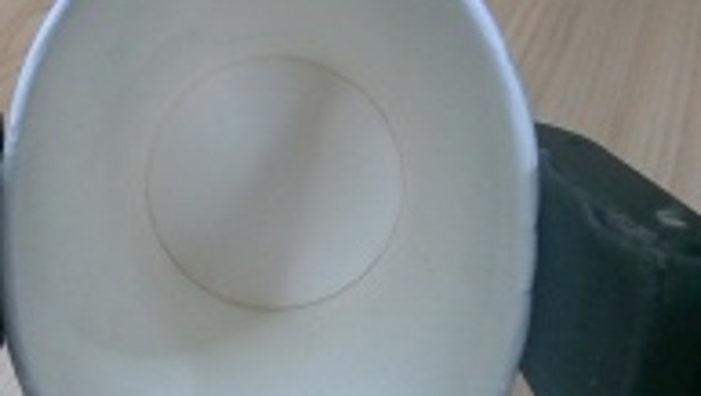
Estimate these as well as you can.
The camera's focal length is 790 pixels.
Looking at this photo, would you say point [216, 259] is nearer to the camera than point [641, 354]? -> No
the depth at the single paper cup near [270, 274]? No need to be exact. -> Around 140 mm.
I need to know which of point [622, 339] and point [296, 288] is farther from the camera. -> Point [296, 288], I'd say.
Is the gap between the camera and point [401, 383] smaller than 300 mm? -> Yes
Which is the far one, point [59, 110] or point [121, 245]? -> Point [121, 245] is farther.
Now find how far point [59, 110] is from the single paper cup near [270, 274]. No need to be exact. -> About 55 mm.
